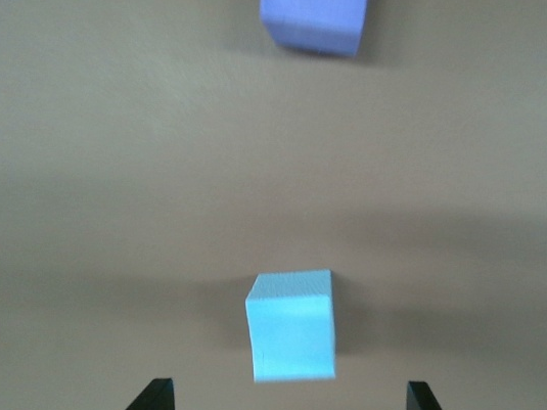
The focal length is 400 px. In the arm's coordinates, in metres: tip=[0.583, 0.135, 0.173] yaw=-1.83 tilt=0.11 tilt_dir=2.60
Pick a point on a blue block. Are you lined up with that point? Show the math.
Blue block: pixel (289, 310)
Where the gripper would land: (308, 293)
Gap right in the picture: about -0.013 m
Gap up in the picture: about -0.010 m
Picture right, in the arm's axes = (cos(yaw), sin(yaw)) = (cos(-1.83), sin(-1.83)) = (-0.256, -0.967)
Picture up, in the arm's axes = (-sin(yaw), cos(yaw)) = (0.967, -0.256)
Move = gap right * picture right + gap up * picture up = -0.013 * (-0.256, -0.967) + (-0.010) * (0.967, -0.256) = (-0.006, 0.015) m
New position = tip + move = (0.583, 0.135) + (-0.006, 0.015) = (0.577, 0.150) m
Distance to move = sqrt((-0.006)^2 + 0.015^2) = 0.016 m
Lined up (within 0.02 m)? 0.016 < 0.02, so yes
